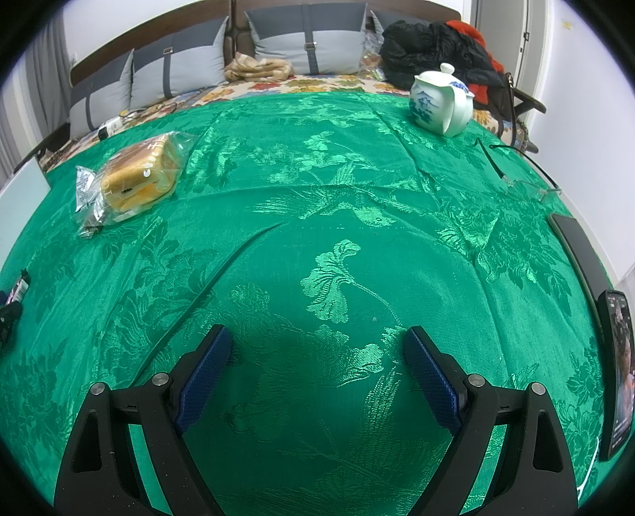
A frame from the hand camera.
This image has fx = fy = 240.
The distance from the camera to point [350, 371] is 105 mm.
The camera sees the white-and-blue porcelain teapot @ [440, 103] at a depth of 231 mm.
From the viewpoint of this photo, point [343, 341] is 114 mm away.
